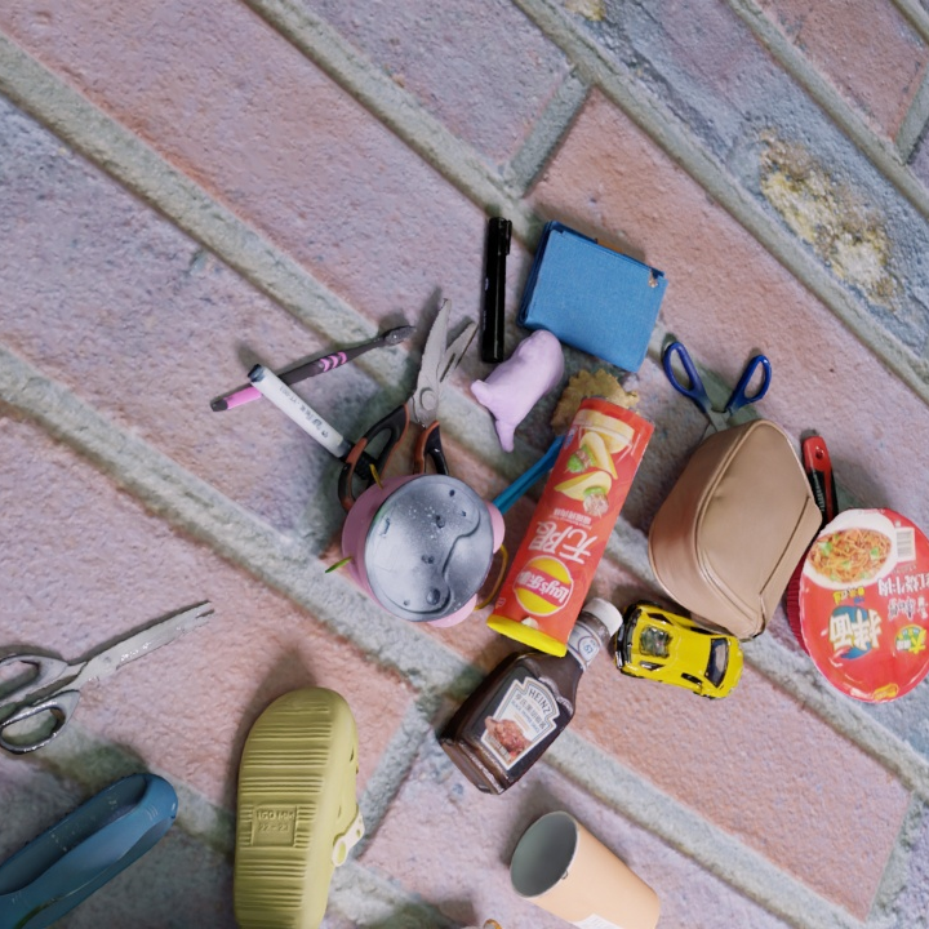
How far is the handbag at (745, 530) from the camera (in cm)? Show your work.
Edge pixels: (783, 429), (687, 611)
Real size across the line of sight ≈ 19.3 cm
Size in the image = sqrt((783 - 687)^2 + (611 - 429)^2) = 206 px
Focal length ≈ 1180 px
Depth = focal length * real size / size in the image = 1180 * 19.3 / 206 = 110.6 cm
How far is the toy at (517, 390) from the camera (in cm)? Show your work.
Edge pixels: (481, 406), (559, 341)
Real size across the line of sight ≈ 8.9 cm
Size in the image = sqrt((559 - 481)^2 + (406 - 341)^2) = 102 px
Depth = focal length * real size / size in the image = 1180 * 8.9 / 102 = 103.0 cm
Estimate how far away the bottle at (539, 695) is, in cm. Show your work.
Edge pixels: (612, 604), (462, 773)
Real size across the line of sight ≈ 19.6 cm
Size in the image = sqrt((612 - 462)^2 + (773 - 604)^2) = 226 px
Depth = focal length * real size / size in the image = 1180 * 19.6 / 226 = 102.3 cm
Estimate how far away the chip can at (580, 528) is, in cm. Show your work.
Edge pixels: (621, 406), (522, 643)
Real size across the line of sight ≈ 21.8 cm
Size in the image = sqrt((621 - 522)^2 + (643 - 406)^2) = 257 px
Depth = focal length * real size / size in the image = 1180 * 21.8 / 257 = 100.1 cm
